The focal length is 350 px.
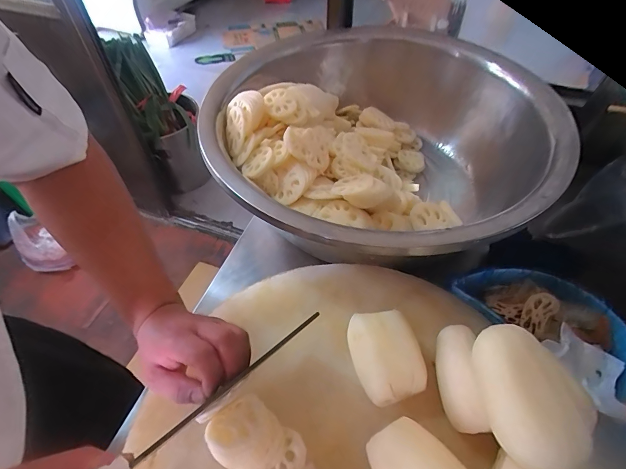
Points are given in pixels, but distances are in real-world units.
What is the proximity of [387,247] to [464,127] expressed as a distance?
455 mm

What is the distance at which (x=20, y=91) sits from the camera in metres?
0.304

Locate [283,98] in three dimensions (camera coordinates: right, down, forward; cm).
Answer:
(-4.6, -21.3, 55.2)

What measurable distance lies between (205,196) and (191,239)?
0.250 m

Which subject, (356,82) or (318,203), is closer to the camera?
(318,203)

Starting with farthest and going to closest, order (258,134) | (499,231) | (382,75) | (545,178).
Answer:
1. (382,75)
2. (258,134)
3. (545,178)
4. (499,231)

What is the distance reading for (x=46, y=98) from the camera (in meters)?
0.332

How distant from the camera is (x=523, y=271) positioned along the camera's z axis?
48.1cm

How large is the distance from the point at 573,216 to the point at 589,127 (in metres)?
0.173

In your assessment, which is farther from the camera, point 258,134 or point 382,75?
point 382,75

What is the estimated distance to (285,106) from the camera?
546mm

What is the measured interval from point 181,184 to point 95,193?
4.856 feet

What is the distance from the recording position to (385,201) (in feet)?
1.593

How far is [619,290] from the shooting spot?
57.1 centimetres

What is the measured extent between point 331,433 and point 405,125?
1.979 ft

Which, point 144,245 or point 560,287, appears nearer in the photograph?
point 144,245

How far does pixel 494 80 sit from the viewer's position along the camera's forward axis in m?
0.606

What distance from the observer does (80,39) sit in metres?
1.082

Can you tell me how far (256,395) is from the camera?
386mm

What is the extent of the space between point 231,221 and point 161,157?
44.3 centimetres

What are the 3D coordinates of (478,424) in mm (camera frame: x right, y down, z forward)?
(154, 176, 328)

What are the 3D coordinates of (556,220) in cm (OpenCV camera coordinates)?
(42.1, -2.4, 60.9)

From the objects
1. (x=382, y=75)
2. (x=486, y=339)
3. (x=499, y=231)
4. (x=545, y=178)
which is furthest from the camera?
(x=382, y=75)
